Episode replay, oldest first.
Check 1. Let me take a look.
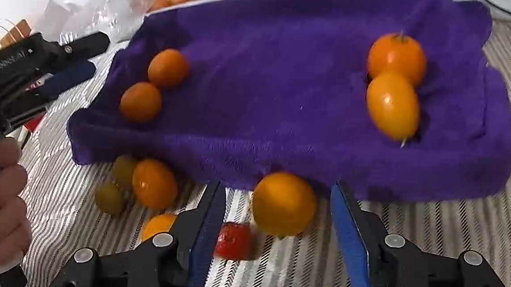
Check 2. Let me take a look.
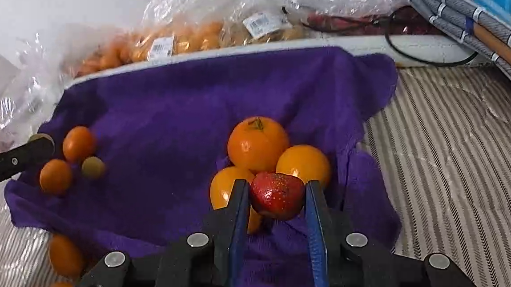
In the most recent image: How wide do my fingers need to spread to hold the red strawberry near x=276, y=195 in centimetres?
2.2

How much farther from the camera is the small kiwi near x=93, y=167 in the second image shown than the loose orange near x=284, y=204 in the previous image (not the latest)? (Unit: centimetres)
7.9

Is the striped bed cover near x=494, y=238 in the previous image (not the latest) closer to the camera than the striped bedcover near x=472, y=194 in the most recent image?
yes

